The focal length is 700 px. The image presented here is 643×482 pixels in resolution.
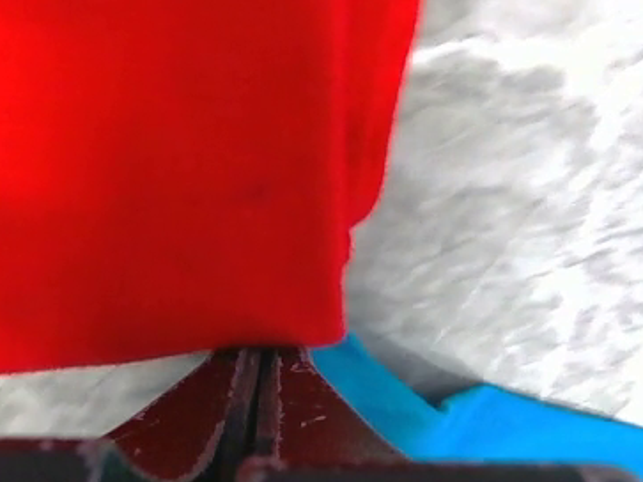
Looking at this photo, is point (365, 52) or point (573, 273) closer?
point (365, 52)

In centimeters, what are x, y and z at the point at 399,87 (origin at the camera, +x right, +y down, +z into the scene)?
(1.6, -3.1, 14.2)

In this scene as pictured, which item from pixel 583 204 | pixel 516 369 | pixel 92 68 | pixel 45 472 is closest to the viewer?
pixel 45 472

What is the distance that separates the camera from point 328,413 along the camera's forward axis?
0.089 meters

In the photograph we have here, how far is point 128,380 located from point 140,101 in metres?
0.068

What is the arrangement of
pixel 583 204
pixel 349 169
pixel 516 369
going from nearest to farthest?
pixel 349 169 → pixel 583 204 → pixel 516 369

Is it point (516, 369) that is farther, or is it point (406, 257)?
point (516, 369)

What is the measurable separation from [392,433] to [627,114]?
3.90 inches

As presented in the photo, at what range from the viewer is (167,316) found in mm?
141

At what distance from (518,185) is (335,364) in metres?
0.061

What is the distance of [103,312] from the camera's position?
0.451 ft

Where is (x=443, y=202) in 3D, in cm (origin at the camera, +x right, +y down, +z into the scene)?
(2.8, -0.9, 16.0)

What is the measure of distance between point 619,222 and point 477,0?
7.3 cm

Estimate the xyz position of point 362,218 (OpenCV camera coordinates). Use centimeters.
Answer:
(0.9, -0.5, 15.3)

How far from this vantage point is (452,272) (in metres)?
0.170

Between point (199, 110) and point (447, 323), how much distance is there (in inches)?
3.43

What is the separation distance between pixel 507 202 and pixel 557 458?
0.305ft

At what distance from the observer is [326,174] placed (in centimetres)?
13.7

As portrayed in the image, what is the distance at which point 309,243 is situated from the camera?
141mm

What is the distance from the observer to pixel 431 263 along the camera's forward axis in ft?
0.550

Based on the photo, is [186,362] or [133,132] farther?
[186,362]

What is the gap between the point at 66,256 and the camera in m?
0.131

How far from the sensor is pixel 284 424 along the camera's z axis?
85 millimetres
